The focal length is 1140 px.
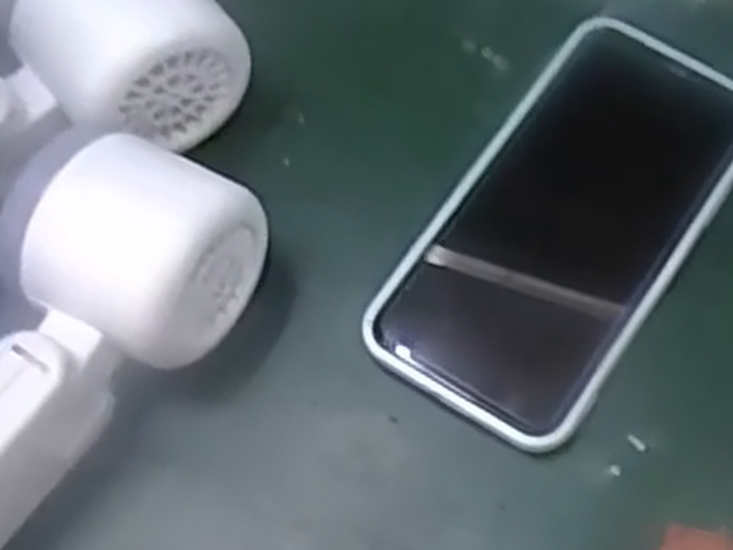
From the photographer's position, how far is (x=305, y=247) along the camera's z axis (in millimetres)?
372

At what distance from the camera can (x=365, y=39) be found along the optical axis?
16.36 inches

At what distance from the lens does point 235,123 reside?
1.309 feet

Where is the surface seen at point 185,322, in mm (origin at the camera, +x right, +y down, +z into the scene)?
(-49, 14, 339)

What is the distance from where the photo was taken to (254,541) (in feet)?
1.106

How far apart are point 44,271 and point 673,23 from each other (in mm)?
219

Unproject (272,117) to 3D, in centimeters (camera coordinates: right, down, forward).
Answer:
(-3.0, -5.3, 40.2)

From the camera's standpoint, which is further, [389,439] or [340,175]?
[340,175]

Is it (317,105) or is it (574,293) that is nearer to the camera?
(574,293)

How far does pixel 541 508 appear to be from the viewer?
33.6 cm

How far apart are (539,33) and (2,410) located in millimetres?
211

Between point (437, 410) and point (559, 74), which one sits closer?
point (437, 410)

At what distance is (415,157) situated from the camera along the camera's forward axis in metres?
0.387

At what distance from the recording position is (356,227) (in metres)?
0.374

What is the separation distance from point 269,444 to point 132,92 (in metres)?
0.111

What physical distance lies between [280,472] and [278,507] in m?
0.010

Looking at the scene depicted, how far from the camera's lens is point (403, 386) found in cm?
35.1

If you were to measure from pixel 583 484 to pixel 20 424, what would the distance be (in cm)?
15.6

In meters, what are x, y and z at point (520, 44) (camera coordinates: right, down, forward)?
(0.055, -0.081, 0.402)

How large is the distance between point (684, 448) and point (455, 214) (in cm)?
10.4

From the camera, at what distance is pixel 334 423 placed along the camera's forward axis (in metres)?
0.348
